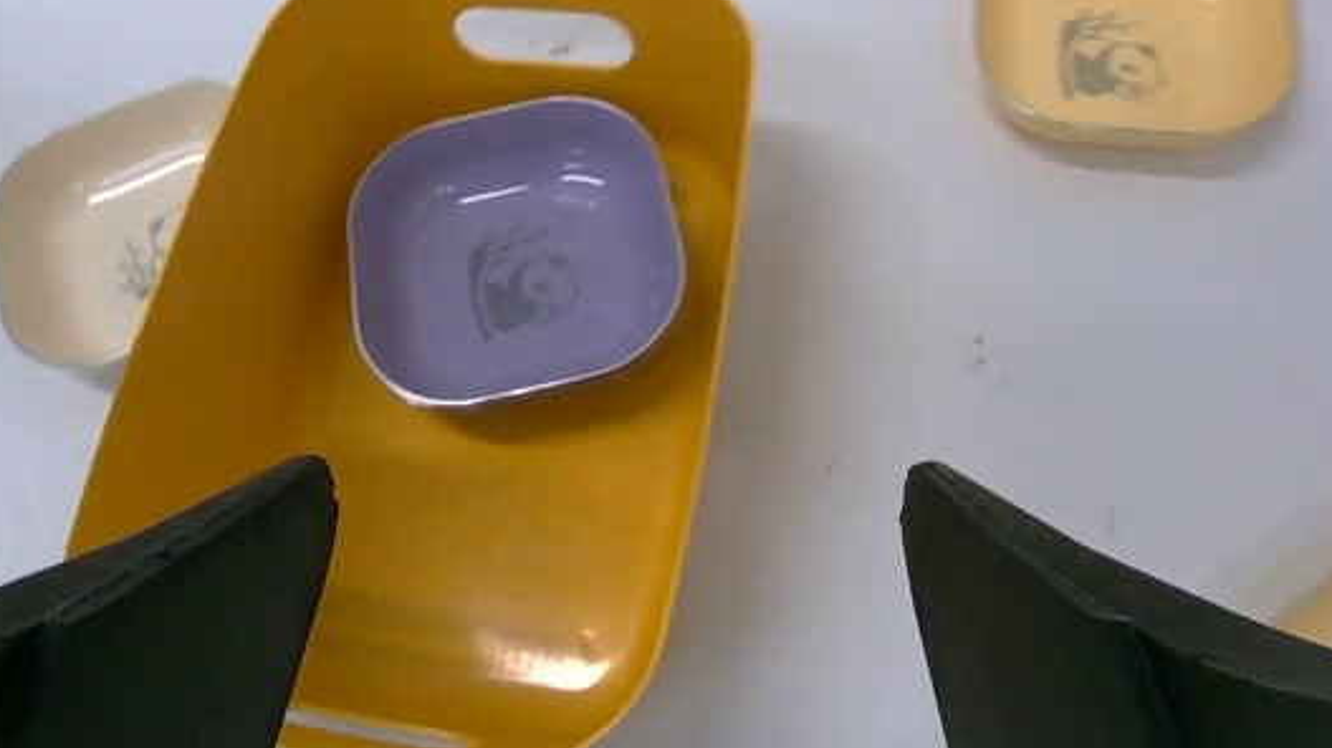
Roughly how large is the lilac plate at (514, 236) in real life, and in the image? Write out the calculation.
Actual size ≈ 14.6 cm
Opposite edges: (351, 289), (673, 213)
Size in pixels = √((673 - 351)² + (289 - 213)²) = 331 px
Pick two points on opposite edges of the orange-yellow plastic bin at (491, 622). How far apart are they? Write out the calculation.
Actual size ≈ 22.9 cm
Opposite edges: (159, 289), (712, 408)
Size in pixels = √((712 - 159)² + (408 - 289)²) = 566 px
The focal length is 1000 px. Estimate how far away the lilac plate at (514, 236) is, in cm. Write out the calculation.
Distance = focal length × actual size / size in pixels = 1000 × 14.6 / 331 = 44.1 cm
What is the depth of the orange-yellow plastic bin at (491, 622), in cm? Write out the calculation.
Distance = focal length × actual size / size in pixels = 1000 × 22.9 / 566 = 40.5 cm
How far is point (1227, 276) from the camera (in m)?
0.446
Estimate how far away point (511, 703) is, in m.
0.403
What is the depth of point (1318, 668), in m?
0.072
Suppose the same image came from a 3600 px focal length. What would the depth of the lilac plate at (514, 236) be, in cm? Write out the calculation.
Distance = focal length × actual size / size in pixels = 3600 × 14.6 / 331 = 158.8 cm
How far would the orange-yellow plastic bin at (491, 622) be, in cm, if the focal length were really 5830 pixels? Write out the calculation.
Distance = focal length × actual size / size in pixels = 5830 × 22.9 / 566 = 235.9 cm
